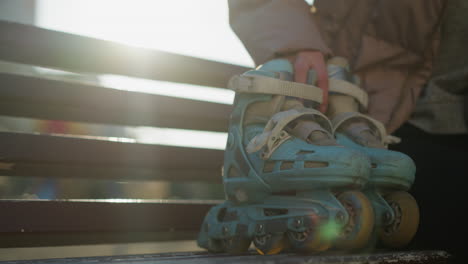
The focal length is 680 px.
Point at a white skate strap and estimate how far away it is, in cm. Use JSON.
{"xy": [274, 87], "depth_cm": 97.4}
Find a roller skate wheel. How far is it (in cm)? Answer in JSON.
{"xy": [356, 221], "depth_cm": 86.7}
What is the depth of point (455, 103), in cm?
109.9
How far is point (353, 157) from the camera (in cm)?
85.7
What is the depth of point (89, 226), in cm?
113.9
